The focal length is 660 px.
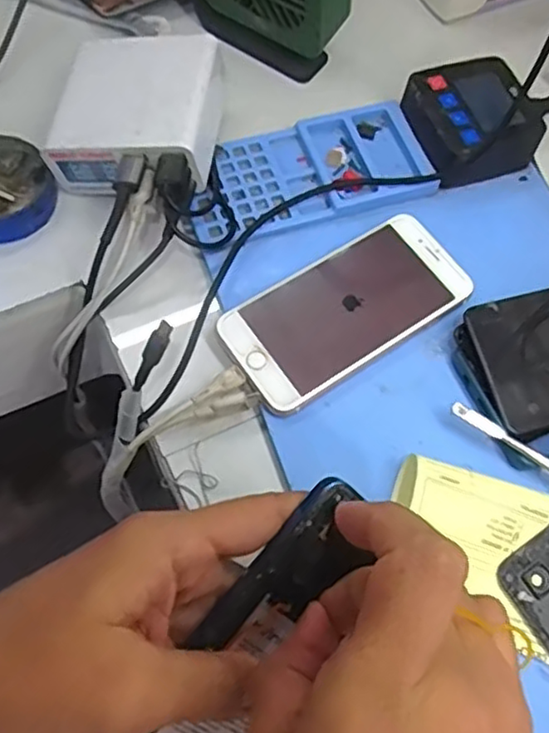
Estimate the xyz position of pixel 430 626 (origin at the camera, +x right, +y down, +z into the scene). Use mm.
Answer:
(41, 69, 172)

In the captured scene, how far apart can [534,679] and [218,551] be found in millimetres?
162

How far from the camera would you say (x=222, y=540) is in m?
0.24

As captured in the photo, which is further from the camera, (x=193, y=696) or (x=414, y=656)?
(x=193, y=696)

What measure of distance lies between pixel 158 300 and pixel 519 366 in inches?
7.91

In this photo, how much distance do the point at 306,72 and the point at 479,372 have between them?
25.0 cm

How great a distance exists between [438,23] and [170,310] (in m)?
0.31

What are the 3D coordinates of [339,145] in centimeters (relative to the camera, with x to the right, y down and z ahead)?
(4.1, -13.9, 41.4)

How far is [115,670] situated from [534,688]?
0.628 feet

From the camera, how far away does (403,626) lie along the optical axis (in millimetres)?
171

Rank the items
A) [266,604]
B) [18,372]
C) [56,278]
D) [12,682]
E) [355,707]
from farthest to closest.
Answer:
[18,372]
[56,278]
[266,604]
[12,682]
[355,707]

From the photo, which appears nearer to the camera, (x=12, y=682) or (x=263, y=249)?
(x=12, y=682)

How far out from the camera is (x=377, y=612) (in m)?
0.17

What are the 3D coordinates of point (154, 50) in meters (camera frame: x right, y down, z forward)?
(-0.072, -0.190, 0.402)

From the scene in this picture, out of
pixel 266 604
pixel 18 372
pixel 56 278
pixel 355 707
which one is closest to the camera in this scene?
pixel 355 707

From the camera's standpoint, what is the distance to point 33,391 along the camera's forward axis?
17.98 inches

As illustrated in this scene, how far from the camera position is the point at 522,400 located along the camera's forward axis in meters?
0.34

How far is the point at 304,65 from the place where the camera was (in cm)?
45.1

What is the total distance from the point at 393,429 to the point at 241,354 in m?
0.09

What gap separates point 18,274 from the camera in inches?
14.86

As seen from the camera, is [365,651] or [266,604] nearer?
[365,651]

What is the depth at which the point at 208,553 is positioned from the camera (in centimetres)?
23.9

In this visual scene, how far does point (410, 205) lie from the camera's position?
15.53 inches
